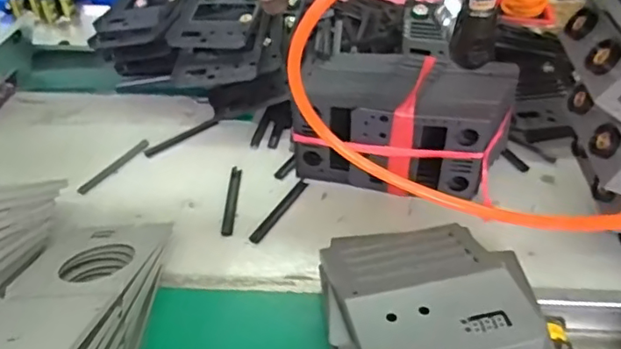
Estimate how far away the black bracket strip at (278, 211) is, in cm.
84.5
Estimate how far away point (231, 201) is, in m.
0.86
